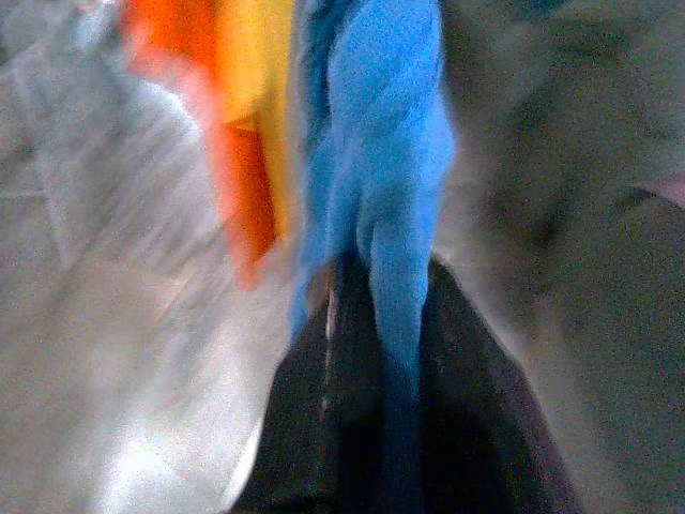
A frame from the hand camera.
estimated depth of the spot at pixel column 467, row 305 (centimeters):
6.7
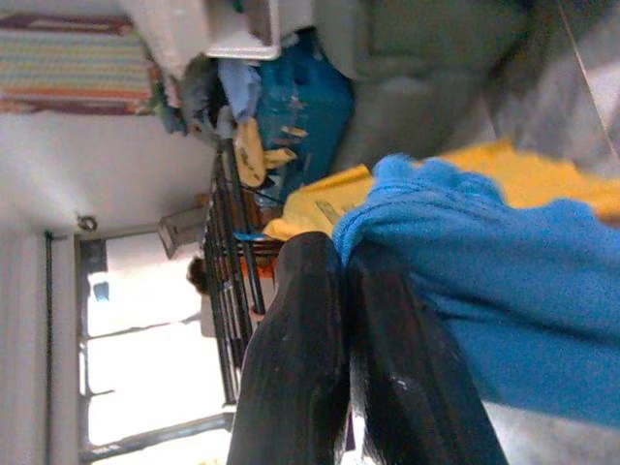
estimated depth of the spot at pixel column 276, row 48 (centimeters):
95.4
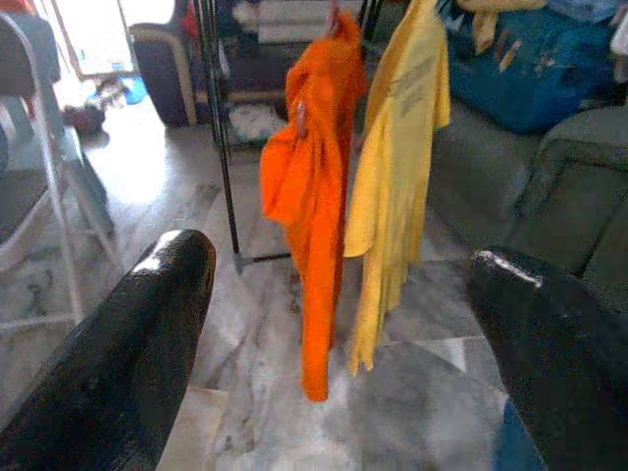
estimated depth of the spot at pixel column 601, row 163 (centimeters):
77.9
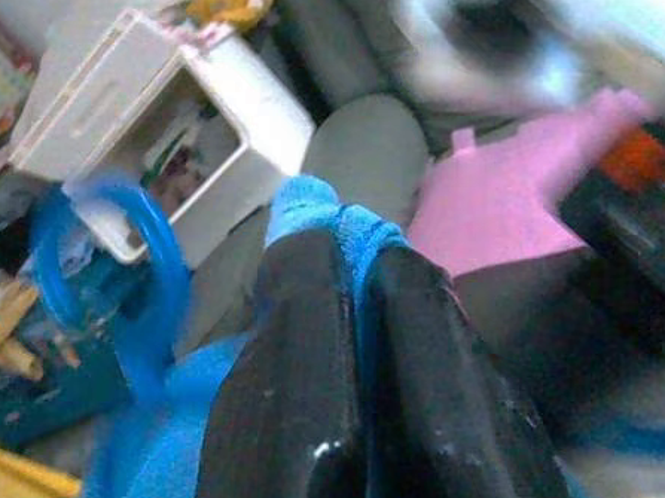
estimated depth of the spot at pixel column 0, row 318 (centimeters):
111.6
